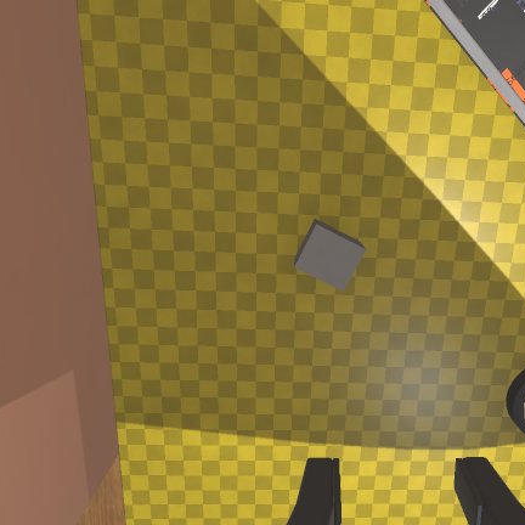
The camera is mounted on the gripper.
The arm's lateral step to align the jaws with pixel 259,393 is 91 mm left.
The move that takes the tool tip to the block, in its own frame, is 18 mm left, 13 mm up and 285 mm forward.
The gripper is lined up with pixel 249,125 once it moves 89 mm left and 124 mm up.
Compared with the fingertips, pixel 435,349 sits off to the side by 95 mm right.
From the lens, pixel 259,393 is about 480 mm away.
